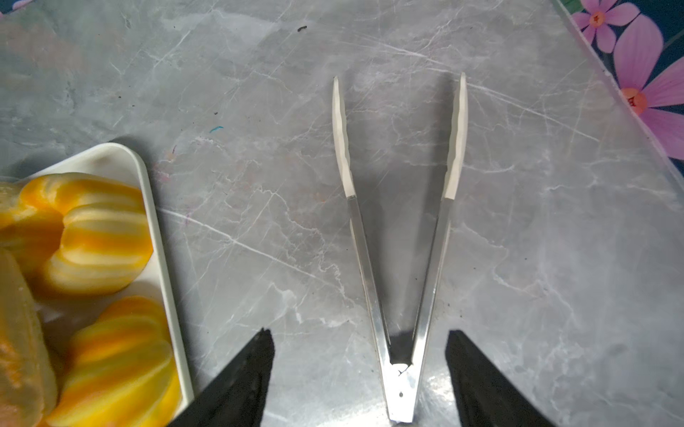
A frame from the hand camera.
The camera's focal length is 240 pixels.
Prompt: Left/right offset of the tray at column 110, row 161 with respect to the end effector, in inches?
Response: It comes to 8.7 in to the left.

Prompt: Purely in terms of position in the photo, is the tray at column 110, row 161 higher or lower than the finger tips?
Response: In the photo, the tray at column 110, row 161 appears higher than the finger tips.

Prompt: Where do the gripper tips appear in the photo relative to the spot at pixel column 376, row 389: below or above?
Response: In the photo, the gripper tips are above the spot at pixel column 376, row 389.

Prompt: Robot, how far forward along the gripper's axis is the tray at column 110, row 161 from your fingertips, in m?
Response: 0.151 m ahead.

